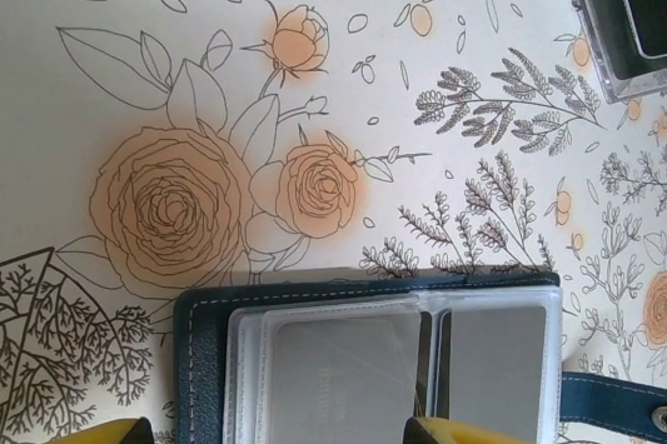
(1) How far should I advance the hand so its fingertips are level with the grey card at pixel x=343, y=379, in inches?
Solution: 1.3 in.
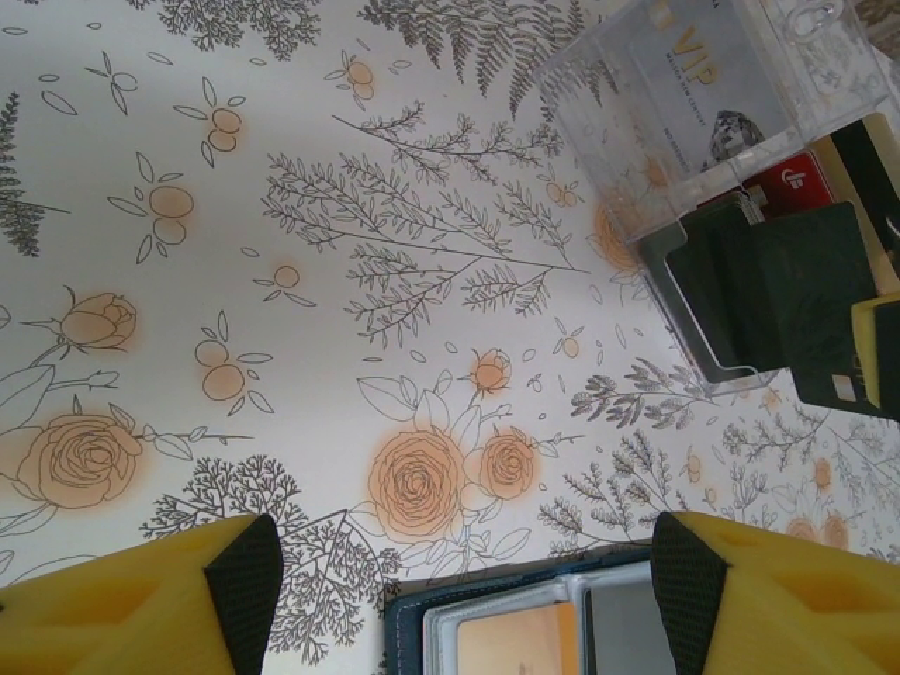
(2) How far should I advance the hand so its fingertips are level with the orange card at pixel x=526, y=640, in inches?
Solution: 2.5 in.
